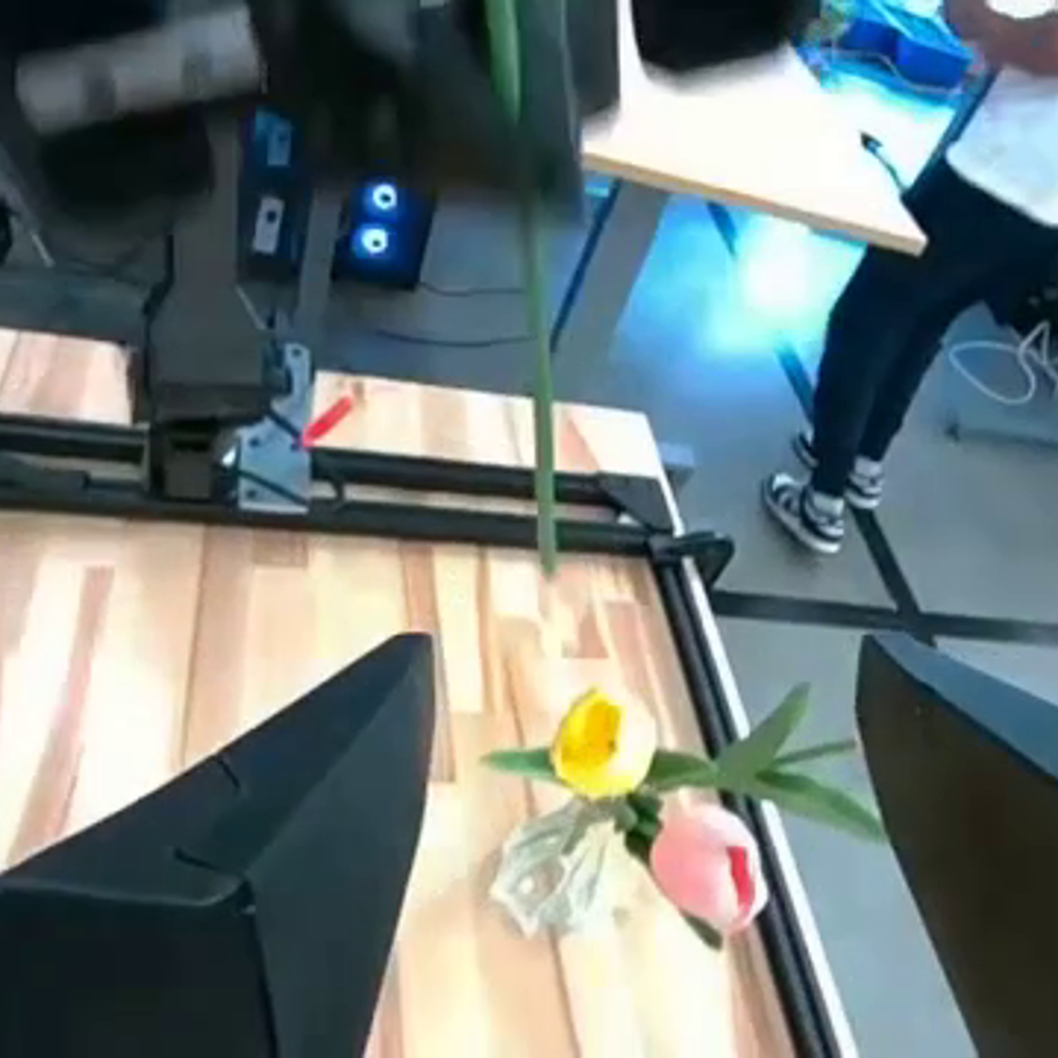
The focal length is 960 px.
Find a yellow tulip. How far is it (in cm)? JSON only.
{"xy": [606, 733], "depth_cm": 30.2}
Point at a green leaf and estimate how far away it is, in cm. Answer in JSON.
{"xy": [745, 759], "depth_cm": 41.0}
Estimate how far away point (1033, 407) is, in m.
3.098
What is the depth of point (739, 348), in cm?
278.2
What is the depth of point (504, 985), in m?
0.533
